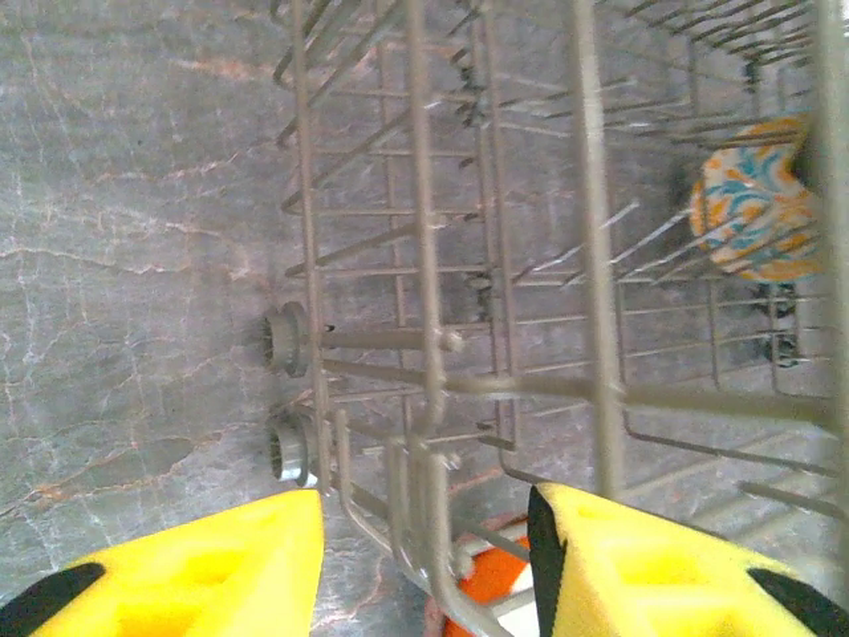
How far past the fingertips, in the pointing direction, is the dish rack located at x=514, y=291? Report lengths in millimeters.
251 mm ahead.
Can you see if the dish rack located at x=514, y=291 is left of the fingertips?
No
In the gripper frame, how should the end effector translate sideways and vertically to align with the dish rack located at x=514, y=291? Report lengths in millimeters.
It's 58 mm to the right and 61 mm down.
